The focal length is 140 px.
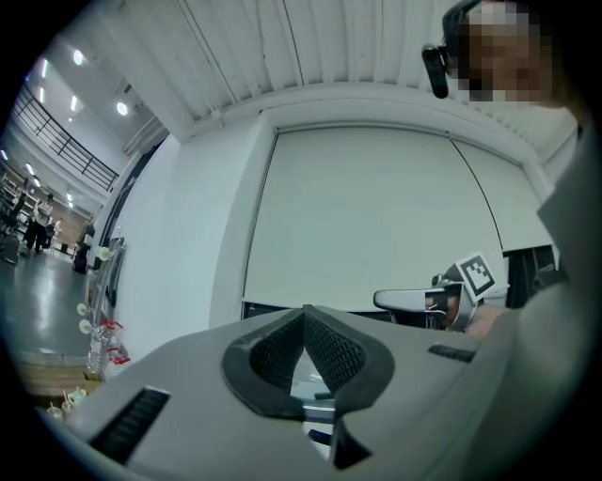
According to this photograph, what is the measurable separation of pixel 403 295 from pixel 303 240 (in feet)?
1.867

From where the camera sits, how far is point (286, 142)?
1.022 metres

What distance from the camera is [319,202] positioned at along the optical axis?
77.7 centimetres

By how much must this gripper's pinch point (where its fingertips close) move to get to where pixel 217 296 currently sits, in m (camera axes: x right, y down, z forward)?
(-0.359, 0.190, 0.414)

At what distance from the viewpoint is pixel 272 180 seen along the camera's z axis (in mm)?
897

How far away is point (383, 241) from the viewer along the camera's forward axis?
0.643m

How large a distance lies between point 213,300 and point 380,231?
0.830 m

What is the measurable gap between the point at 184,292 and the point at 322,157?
1.128 metres

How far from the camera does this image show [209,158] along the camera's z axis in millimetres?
861

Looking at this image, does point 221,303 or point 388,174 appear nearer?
point 221,303

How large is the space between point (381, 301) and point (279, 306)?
1.819 ft

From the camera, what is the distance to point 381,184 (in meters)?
0.746

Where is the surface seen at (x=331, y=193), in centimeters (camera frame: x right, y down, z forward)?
(17.7, -26.5, 78.4)

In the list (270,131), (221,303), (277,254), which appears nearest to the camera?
(221,303)

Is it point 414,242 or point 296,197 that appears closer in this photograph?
point 414,242

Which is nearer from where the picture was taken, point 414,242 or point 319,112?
point 414,242

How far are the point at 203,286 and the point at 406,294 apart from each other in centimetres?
67.6

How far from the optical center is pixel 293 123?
1015 millimetres

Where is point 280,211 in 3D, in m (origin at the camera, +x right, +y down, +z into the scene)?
(-0.116, -0.157, 0.802)

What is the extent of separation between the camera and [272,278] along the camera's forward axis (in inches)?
26.96

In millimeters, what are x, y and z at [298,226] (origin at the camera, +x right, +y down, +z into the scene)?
(-12, -64, 750)

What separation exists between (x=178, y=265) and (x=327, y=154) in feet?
3.725

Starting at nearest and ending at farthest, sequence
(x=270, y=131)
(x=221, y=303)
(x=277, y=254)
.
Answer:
(x=221, y=303) → (x=277, y=254) → (x=270, y=131)

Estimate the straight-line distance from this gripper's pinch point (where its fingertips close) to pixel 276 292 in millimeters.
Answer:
602

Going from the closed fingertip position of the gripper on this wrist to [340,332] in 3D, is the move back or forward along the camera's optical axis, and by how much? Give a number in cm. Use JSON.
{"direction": "back", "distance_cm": 4.3}

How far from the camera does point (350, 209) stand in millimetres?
729

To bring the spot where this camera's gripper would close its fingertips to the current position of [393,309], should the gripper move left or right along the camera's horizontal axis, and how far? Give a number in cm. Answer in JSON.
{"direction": "right", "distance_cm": 12.9}
